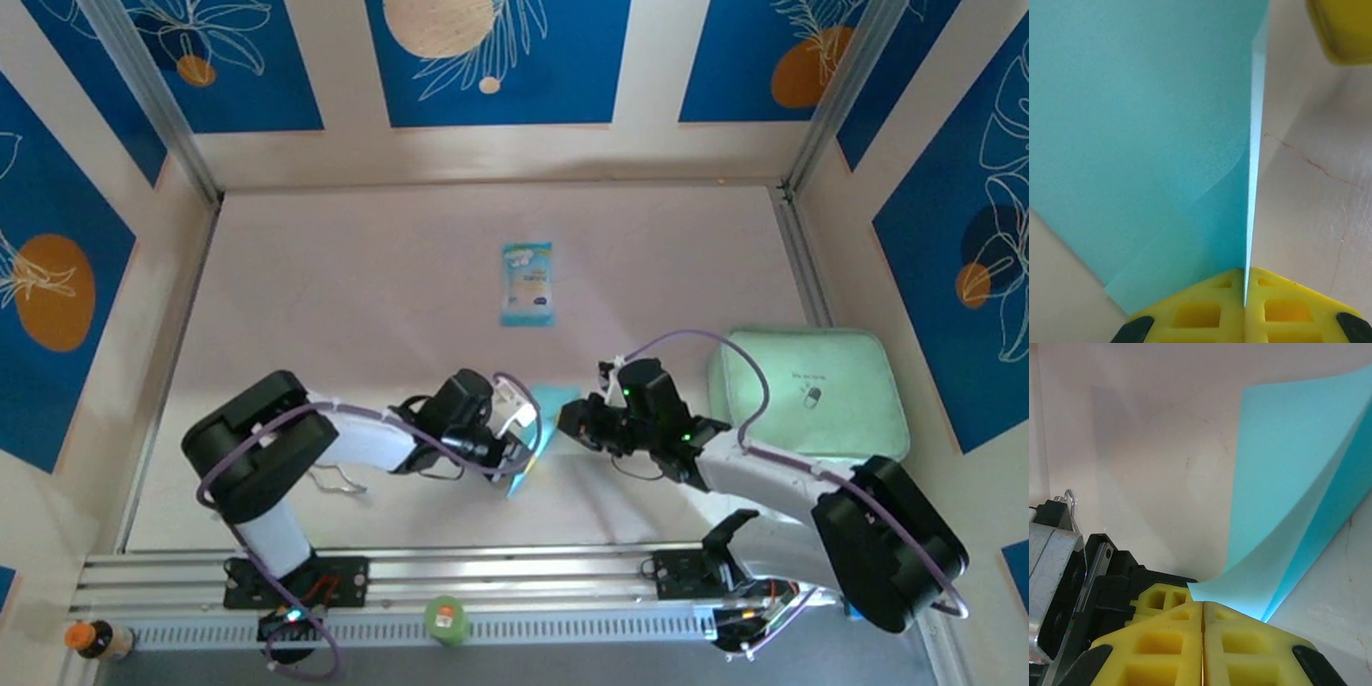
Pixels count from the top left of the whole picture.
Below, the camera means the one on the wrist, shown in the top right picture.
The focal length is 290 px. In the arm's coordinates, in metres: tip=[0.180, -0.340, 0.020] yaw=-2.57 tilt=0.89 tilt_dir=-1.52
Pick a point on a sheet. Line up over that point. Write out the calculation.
Sheet: pixel (1135, 123)
Where the gripper would land: (1233, 282)
Error right in the image ≈ -0.037 m
Error up in the image ≈ 0.049 m
Image right, in the arm's axes = (cos(yaw), sin(yaw)) = (cos(-2.57), sin(-2.57)) = (-0.841, -0.541)
Image up, in the arm's axes = (-sin(yaw), cos(yaw)) = (0.541, -0.841)
Move = error right · image right + error up · image up = -0.037 · (-0.841, -0.541) + 0.049 · (0.541, -0.841) = (0.058, -0.021) m
Goal = tip + move = (0.180, -0.340) + (0.058, -0.021) = (0.238, -0.361) m
Length of the move = √(0.058² + (-0.021)²) = 0.062 m
Lined up already (within 0.02 m)? 0.062 ≥ 0.02, so no
